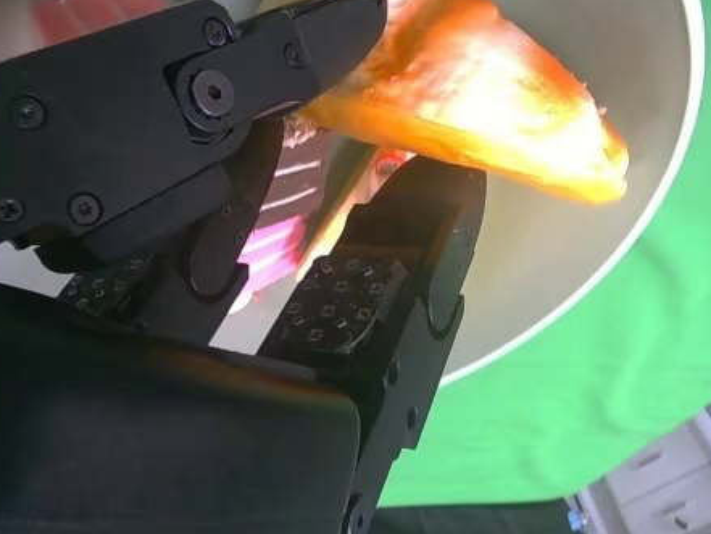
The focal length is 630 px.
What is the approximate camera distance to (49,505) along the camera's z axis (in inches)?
2.79

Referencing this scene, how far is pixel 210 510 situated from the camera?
8.7 cm

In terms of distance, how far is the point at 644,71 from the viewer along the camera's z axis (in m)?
0.166

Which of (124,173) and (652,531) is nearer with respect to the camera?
(124,173)

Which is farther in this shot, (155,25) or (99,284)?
(99,284)

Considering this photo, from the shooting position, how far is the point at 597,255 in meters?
0.200

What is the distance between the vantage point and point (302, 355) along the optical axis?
127mm

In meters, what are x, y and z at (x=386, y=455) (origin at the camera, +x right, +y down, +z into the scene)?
(0.006, 0.038, 0.126)

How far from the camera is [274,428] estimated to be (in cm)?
9.4

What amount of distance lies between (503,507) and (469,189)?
3.474ft

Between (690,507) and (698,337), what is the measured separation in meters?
1.751

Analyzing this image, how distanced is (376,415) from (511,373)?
35.6cm

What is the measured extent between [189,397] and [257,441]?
0.53 inches

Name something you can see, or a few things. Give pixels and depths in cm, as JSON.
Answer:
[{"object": "bread", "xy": [476, 91], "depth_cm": 14.3}]

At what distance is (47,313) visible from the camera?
7.8 centimetres

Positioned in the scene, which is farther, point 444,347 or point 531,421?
point 531,421

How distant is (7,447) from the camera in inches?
2.67

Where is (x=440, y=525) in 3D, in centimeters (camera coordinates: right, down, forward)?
(13.8, 41.7, 101.9)
